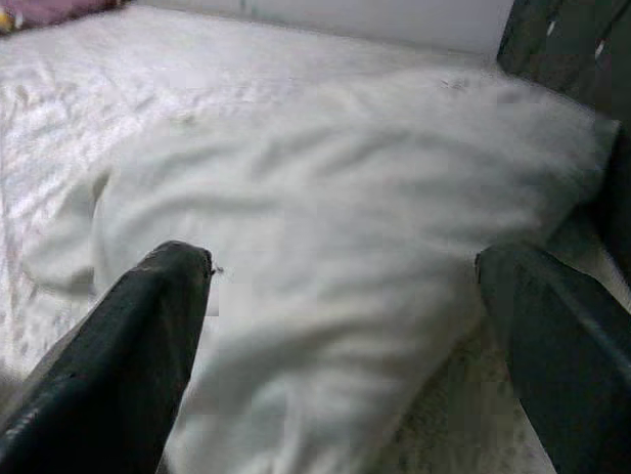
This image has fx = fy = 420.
For my depth test, please say which of point (x=583, y=118) and the pillow seen at (x=328, y=223) is the farther object.
point (x=583, y=118)
Range to point (x=380, y=419)? (Unit: inches)
7.9 inches
Which one is deeper in the image, point (x=213, y=67) or point (x=484, y=376)?
point (x=213, y=67)
Depth check: which is nearer the camera, point (x=616, y=51) or point (x=135, y=77)?
point (x=616, y=51)
What is the depth value of point (x=144, y=210)? (Unit: inches)
11.7 inches
Could you tell me how far apart the pillow seen at (x=328, y=223) and point (x=583, y=118) really are? (Unit: inches)
15.2 inches
